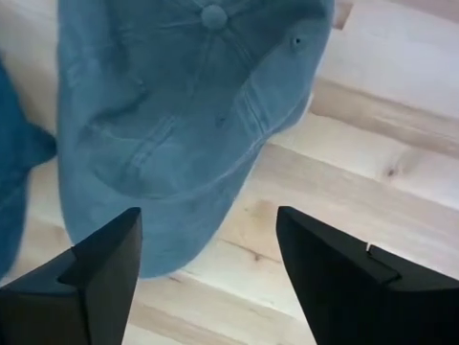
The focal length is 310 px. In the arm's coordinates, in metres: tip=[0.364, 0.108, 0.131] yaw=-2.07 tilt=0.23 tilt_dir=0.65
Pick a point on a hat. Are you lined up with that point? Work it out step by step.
Hat: pixel (189, 126)
Going straight down, the gripper lands at: (235, 162)
Gap right in the picture ~ -0.032 m
Gap up in the picture ~ 0.020 m
Picture right, in the arm's axes = (cos(yaw), sin(yaw)) = (cos(-2.07), sin(-2.07)) = (-0.479, -0.878)
Picture up, in the arm's axes = (-sin(yaw), cos(yaw)) = (0.878, -0.479)
Move = gap right * picture right + gap up * picture up = -0.032 * (-0.479, -0.878) + 0.020 * (0.878, -0.479) = (0.033, 0.019) m
Goal = tip + move = (0.364, 0.108) + (0.033, 0.019) = (0.397, 0.127) m
Distance to move = sqrt(0.033**2 + 0.019**2) = 0.038 m
Lined up (within 0.02 m)? 0.038 >= 0.02, so no
